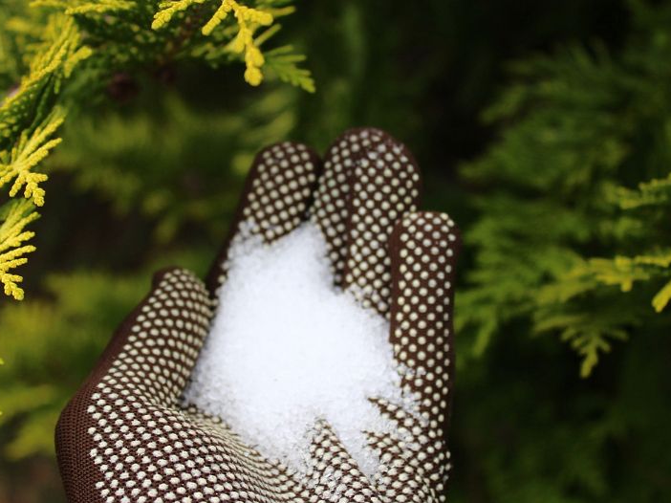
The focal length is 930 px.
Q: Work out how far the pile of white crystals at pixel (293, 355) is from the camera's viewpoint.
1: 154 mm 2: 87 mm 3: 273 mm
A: 3: 273 mm
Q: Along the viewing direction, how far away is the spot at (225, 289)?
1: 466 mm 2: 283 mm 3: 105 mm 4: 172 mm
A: 2: 283 mm
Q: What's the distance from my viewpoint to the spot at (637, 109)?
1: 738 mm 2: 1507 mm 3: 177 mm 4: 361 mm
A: 4: 361 mm
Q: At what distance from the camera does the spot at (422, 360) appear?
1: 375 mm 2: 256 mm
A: 2: 256 mm
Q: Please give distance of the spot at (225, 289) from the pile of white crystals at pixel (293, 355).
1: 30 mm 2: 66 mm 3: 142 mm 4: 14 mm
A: 1: 30 mm
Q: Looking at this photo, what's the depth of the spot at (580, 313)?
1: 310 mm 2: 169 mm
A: 1: 310 mm
